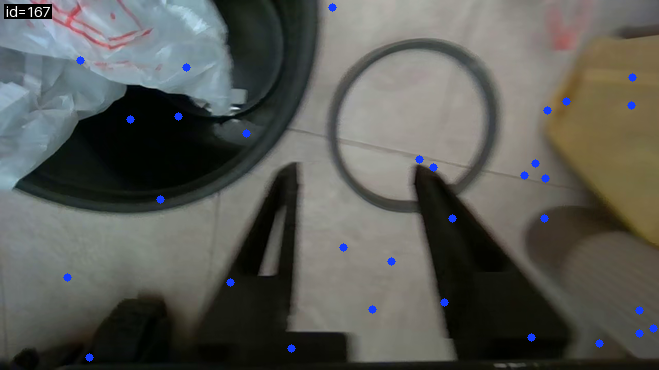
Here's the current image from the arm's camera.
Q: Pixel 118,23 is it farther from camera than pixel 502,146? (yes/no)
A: No.
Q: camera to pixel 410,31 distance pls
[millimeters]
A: It's roughly 441mm from the lens.
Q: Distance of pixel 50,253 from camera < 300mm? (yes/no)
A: No.
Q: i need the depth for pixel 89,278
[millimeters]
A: 522mm from the camera.
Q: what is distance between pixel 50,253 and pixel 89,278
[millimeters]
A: Roughly 68mm.
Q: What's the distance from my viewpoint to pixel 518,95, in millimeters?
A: It's about 485mm away.
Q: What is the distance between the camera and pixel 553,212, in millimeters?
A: Maybe 545mm.
